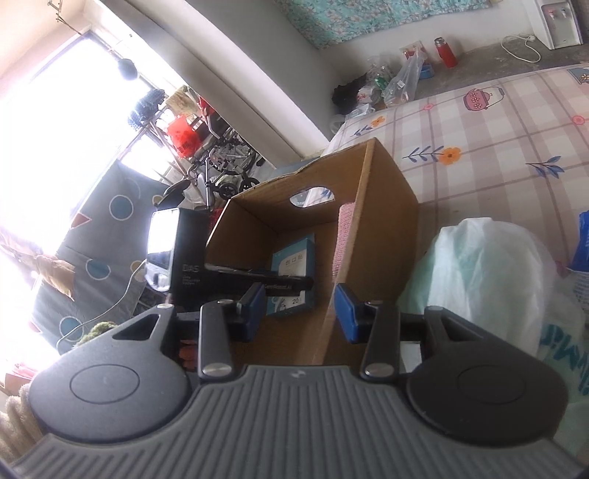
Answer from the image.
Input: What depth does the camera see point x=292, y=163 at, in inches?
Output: 69.8 inches
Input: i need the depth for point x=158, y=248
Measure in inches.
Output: 9.8 inches
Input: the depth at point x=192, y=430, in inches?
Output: 1.4 inches
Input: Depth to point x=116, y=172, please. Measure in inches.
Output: 75.8 inches
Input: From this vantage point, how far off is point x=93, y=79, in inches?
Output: 72.8 inches
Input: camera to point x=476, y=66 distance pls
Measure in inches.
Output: 43.2 inches
